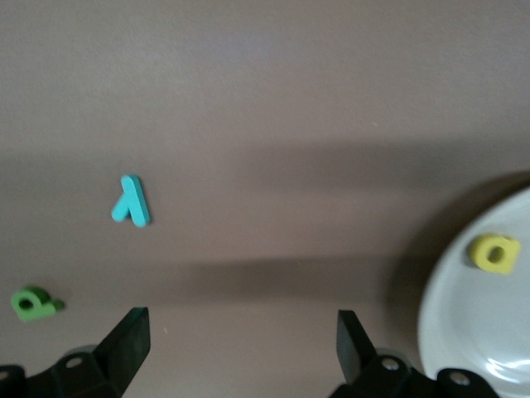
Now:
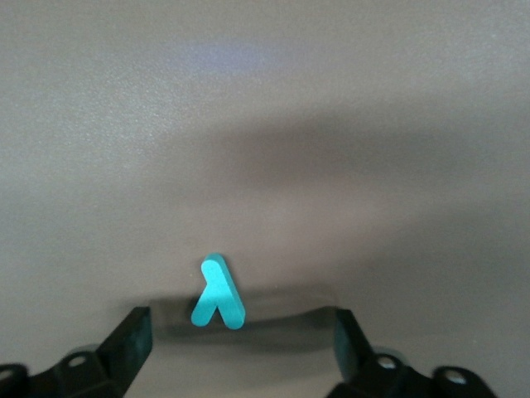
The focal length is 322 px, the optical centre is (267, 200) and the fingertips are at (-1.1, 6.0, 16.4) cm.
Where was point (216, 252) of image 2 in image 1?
[134, 173]
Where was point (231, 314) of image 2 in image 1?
[138, 216]
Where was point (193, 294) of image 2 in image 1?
[113, 197]
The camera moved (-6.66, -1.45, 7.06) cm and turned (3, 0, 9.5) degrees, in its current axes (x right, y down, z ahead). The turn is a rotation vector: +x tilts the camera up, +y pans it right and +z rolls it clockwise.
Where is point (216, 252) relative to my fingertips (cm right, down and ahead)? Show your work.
In image 1: (134, 173)
Lens distortion: small
Without the rotation = (134, 173) rotated by (-3, 0, -9.5) degrees = (133, 212)
Shift in x = 133 - 216 = -83 px
Pixels from centre = 133 - 267 = -134 px
Depth = (focal length * move right - pixels from centre * move ahead) / shift = (322 * (-6.66) - (-134) * 7.06) / (-83) = (-2144.52 - (-946.04)) / (-83) = -1198.48 / (-83) = 14.4 cm
Right of the camera = (x - centre x) * depth / focal length = (216 - 267) * 14.4 / 322 = -2.3 cm
Down from the camera = (y - centre y) * depth / focal length = (252 - 200) * 14.4 / 322 = 2.3 cm
Offset = (right, down, depth) - fingertips = (-2.3, 2.3, 14.4) - (-1.1, 6.0, 16.4) = (-1.2, -3.7, -2.0) cm
Would closing now pinch that exact spot? no
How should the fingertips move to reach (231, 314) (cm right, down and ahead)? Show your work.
In image 1: (138, 216)
Lens distortion: small
Without the rotation = (138, 216) rotated by (-3, 0, -9.5) degrees = (143, 254)
Shift in x = 143 - 231 = -88 px
Pixels from centre = 143 - 267 = -124 px
Depth = (focal length * move right - pixels from centre * move ahead) / shift = (322 * (-6.66) - (-124) * 7.06) / (-88) = (-2144.52 - (-875.44)) / (-88) = -1269.08 / (-88) = 14.4 cm
Right of the camera = (x - centre x) * depth / focal length = (231 - 267) * 14.4 / 322 = -1.6 cm
Down from the camera = (y - centre y) * depth / focal length = (314 - 200) * 14.4 / 322 = 5.1 cm
Offset = (right, down, depth) - fingertips = (-1.6, 5.1, 14.4) - (-1.1, 6.0, 16.4) = (-0.5, -0.9, -2.0) cm
Would closing now pinch that exact spot? maybe
